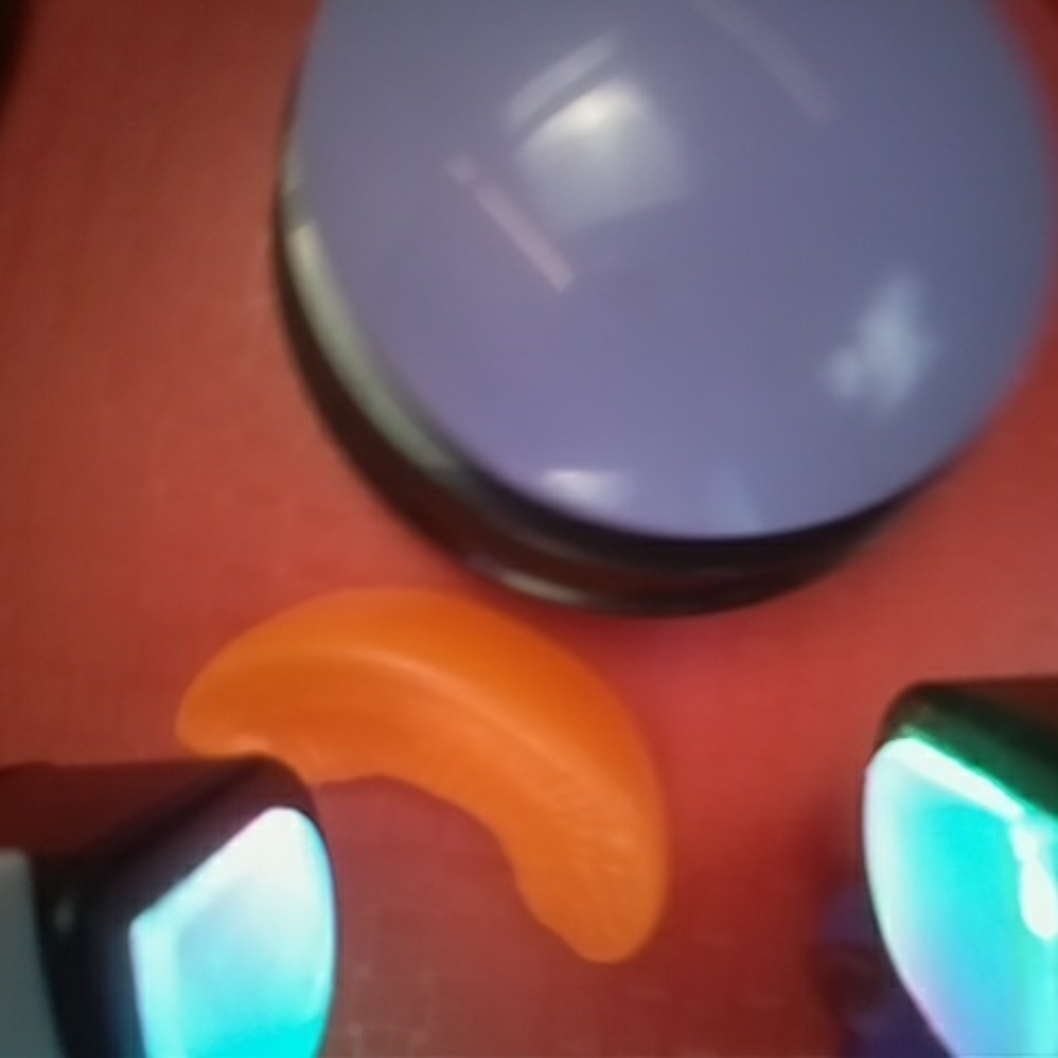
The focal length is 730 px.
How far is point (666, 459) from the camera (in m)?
0.063
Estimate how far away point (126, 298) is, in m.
0.086
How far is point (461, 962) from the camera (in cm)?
8.7
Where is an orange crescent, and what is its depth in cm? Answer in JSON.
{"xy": [457, 748], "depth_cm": 8.0}
